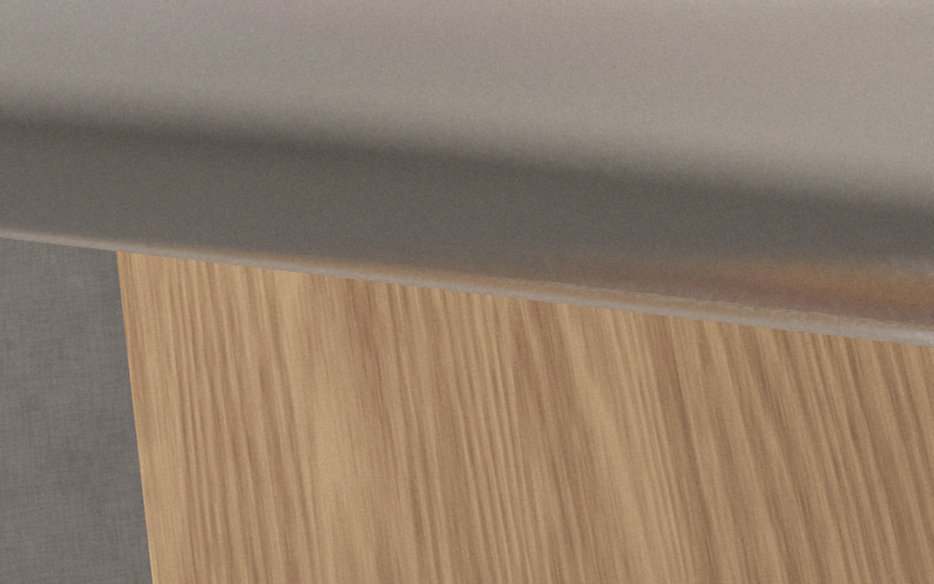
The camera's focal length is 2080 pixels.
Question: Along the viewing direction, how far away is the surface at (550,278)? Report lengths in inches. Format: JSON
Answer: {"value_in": 7.9}

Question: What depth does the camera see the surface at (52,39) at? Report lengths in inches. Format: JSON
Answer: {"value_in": 7.7}

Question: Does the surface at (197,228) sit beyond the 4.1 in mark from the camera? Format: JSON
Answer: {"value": true}

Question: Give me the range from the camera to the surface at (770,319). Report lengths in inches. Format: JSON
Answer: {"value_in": 8.0}

